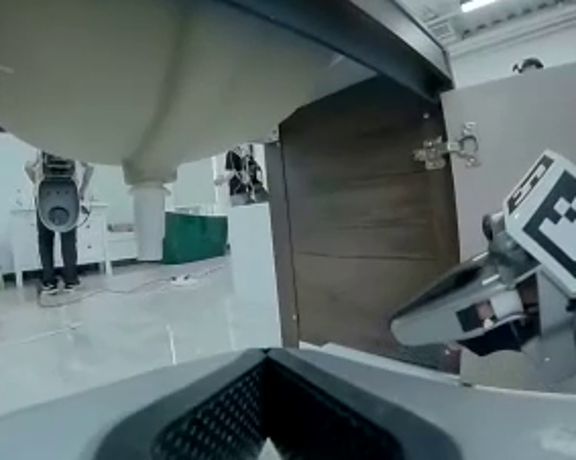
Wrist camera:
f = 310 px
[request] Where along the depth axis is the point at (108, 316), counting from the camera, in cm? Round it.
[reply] 160
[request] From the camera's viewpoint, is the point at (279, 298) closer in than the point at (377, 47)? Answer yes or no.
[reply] No
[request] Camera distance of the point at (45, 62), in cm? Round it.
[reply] 18
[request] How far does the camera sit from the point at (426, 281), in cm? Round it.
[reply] 51
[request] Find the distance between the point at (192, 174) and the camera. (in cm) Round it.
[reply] 446
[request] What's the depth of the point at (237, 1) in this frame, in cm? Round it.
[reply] 17
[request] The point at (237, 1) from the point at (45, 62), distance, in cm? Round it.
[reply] 17
